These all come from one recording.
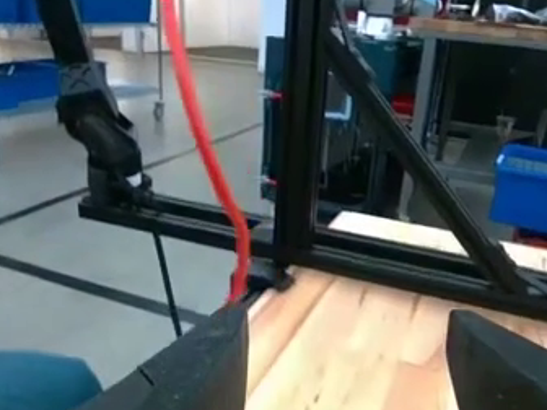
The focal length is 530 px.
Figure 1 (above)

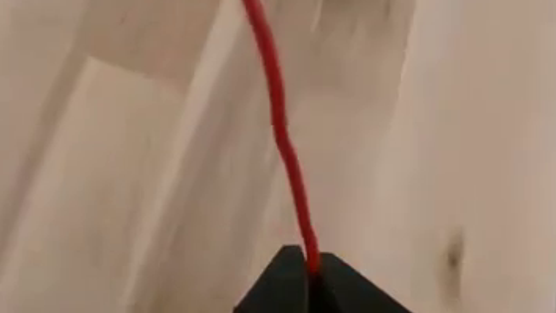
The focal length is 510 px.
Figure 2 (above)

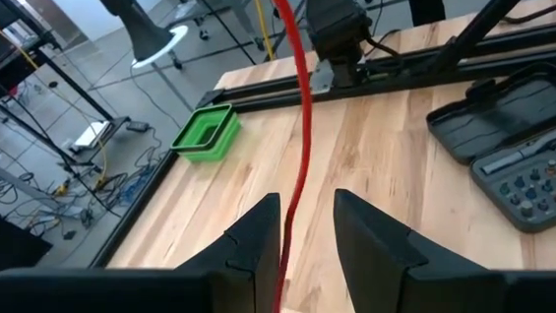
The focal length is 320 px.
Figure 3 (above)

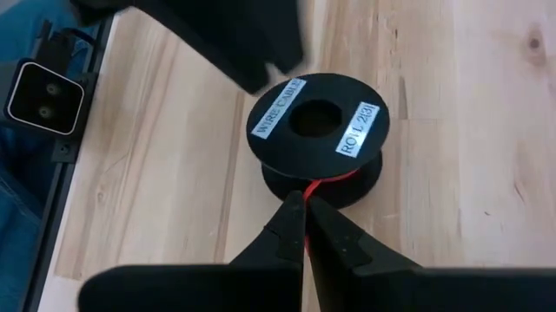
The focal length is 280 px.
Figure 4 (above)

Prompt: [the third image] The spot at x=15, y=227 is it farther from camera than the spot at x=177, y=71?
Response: no

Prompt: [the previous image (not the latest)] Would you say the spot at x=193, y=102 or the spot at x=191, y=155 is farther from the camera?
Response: The spot at x=193, y=102 is the farther one.

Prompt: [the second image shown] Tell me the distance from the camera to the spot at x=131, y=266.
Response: I'd say 19 cm.

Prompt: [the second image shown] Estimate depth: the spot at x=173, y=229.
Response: I'd estimate 19 cm.

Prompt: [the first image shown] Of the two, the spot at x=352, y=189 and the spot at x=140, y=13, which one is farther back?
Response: The spot at x=140, y=13.

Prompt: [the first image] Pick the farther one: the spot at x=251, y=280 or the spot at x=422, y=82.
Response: That's the spot at x=422, y=82.

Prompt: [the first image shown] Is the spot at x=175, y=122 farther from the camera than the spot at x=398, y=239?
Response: yes

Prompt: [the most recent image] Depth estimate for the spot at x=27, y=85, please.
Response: Close to 19 cm.

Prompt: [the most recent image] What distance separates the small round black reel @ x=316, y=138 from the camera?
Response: 13 cm or so.

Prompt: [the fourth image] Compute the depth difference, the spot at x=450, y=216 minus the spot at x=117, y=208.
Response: About -6 cm.

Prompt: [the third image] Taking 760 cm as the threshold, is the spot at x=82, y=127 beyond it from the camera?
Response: no

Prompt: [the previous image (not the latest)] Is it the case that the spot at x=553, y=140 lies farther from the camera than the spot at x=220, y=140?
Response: no

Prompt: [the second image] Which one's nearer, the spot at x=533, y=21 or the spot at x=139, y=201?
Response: Looks like the spot at x=139, y=201.

